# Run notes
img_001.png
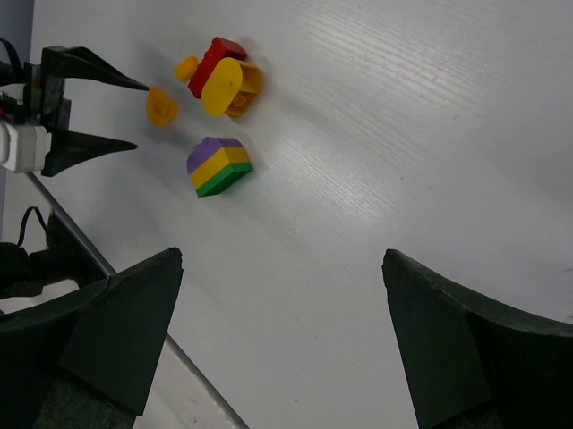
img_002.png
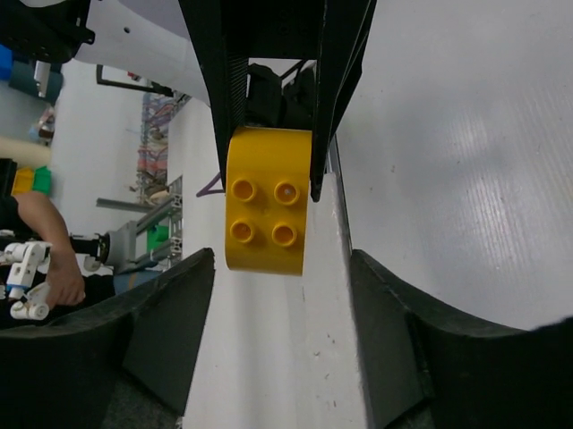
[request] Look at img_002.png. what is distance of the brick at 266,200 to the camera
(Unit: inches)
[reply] 5.3
